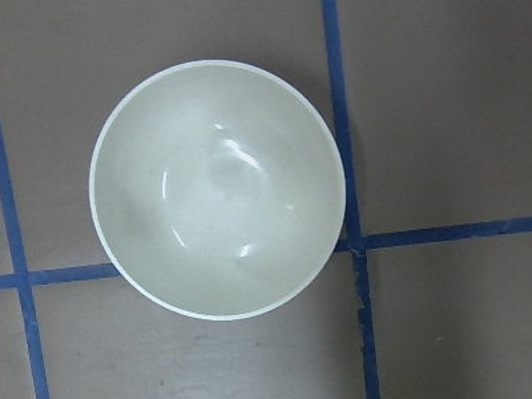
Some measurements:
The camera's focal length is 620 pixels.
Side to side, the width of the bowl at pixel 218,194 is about 151 mm.
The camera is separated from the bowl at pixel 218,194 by 432 mm.
